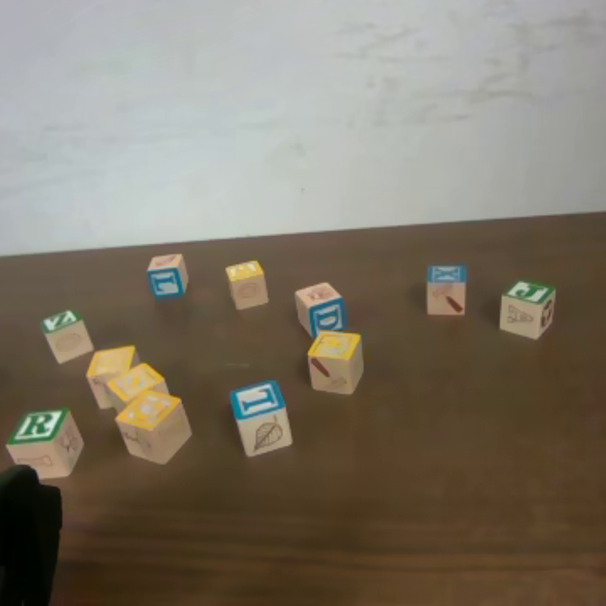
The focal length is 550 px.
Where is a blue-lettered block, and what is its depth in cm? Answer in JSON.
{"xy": [169, 276], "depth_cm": 53.1}
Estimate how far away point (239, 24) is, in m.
0.538
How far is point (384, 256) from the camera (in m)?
0.563
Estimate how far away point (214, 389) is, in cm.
40.3
